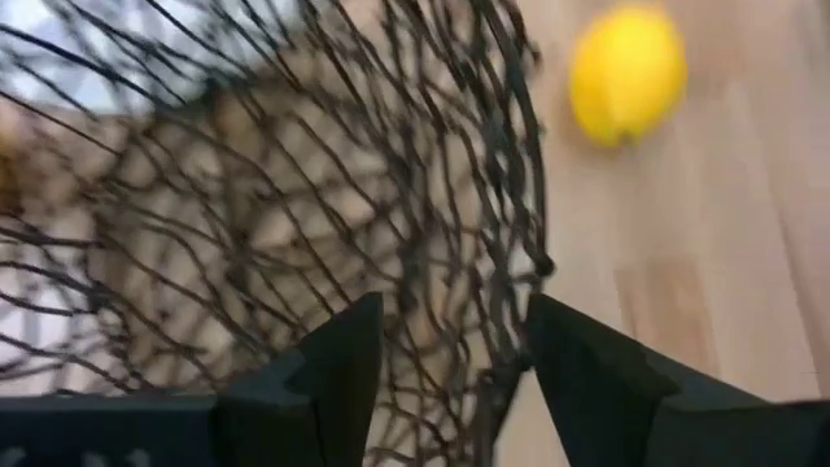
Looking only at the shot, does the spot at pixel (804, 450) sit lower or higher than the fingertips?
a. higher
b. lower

b.

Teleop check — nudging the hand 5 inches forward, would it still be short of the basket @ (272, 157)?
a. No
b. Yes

b.

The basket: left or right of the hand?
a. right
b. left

b.

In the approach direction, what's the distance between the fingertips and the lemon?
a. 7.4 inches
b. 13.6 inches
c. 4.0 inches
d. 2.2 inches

c.

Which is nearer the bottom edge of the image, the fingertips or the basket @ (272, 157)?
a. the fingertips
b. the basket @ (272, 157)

a.

